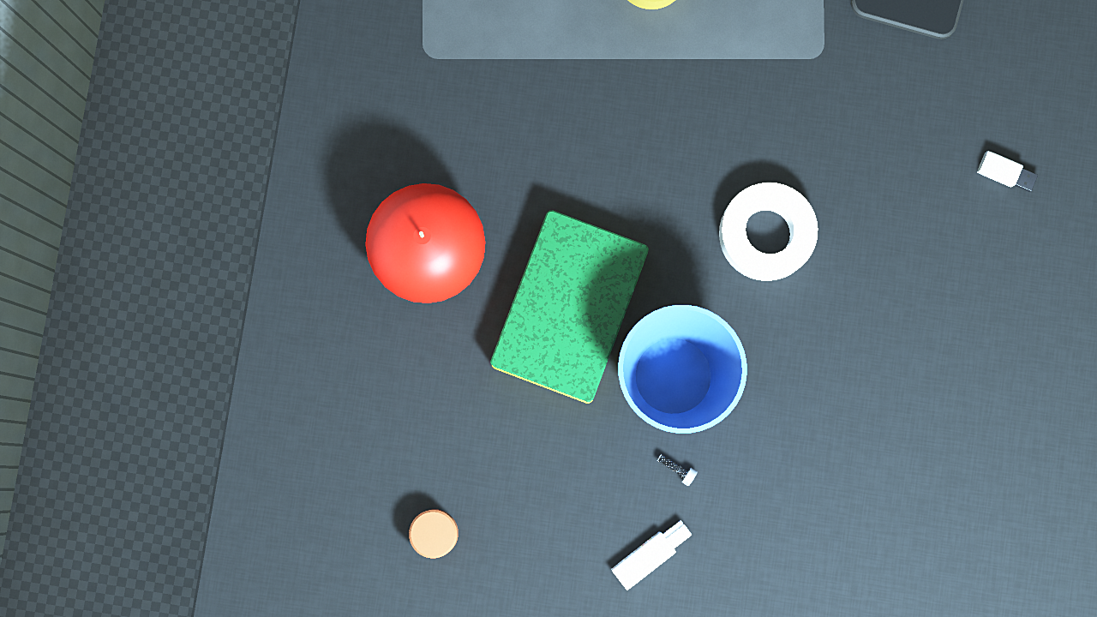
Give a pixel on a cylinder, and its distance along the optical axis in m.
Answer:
(433, 533), 1.120 m

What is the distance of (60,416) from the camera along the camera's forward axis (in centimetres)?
180.3

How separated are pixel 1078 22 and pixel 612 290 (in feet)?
1.210

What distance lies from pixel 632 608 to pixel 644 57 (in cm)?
36.8

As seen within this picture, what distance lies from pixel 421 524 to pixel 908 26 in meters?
0.464

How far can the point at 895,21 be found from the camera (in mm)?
1170

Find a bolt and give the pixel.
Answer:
[679, 470]

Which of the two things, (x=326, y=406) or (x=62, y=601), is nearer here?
(x=326, y=406)

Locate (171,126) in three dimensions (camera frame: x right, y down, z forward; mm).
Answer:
(-397, -192, 1833)

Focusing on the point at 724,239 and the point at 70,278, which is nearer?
the point at 724,239

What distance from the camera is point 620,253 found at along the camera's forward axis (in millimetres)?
1136

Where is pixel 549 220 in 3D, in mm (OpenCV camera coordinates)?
(1, -57, 1138)

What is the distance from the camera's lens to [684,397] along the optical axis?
3.766 ft

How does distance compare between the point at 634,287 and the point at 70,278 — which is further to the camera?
the point at 70,278

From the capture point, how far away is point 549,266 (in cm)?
113.5

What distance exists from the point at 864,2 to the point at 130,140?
0.929 meters

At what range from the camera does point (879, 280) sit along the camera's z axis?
1161 mm

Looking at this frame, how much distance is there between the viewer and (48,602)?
1784 mm

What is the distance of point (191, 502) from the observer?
5.888 ft
